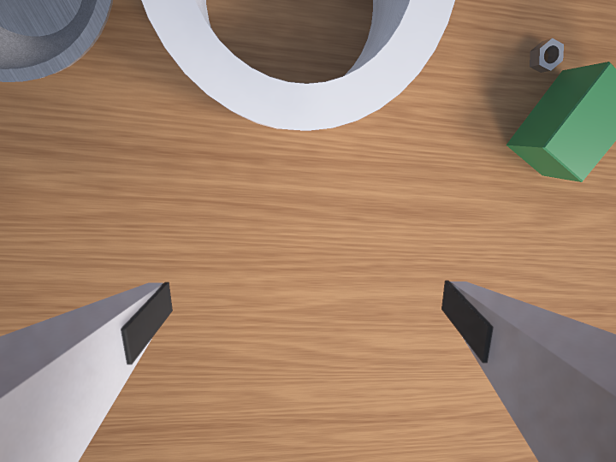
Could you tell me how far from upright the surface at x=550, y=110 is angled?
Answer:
0°
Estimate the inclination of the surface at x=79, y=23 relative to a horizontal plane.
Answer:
47°
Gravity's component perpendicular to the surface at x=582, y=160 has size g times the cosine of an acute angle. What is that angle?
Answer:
0°
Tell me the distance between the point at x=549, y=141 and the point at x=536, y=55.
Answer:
0.047 m
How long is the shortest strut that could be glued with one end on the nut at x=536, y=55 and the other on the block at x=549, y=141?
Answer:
0.007 m
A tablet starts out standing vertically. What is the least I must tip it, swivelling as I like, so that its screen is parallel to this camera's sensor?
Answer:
72°
